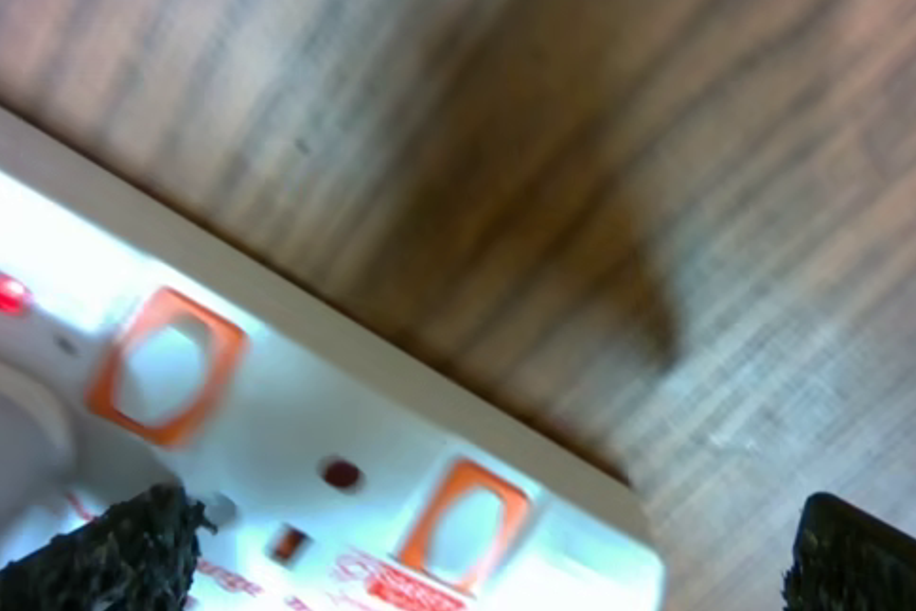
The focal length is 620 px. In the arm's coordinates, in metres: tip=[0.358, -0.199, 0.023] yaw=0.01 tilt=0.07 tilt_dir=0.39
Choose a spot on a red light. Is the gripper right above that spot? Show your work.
Red light: pixel (4, 292)
Spot straight below the gripper: (497, 489)
Error right in the picture ≈ -0.068 m
Error up in the picture ≈ 0.037 m
Picture right, in the arm's axes = (cos(yaw), sin(yaw)) = (cos(0.01), sin(0.01)) = (1.000, 0.010)
Picture up, in the arm's axes = (-sin(yaw), cos(yaw)) = (-0.010, 1.000)
Move = error right · picture right + error up · picture up = -0.068 · (1.000, 0.010) + 0.037 · (-0.010, 1.000) = (-0.068, 0.036) m
Target = tip + move = (0.358, -0.199) + (-0.068, 0.036) = (0.290, -0.163) m
Distance to move = √((-0.068)² + 0.036²) = 0.077 m
Lined up (within 0.02 m)? 0.077 ≥ 0.02, so no
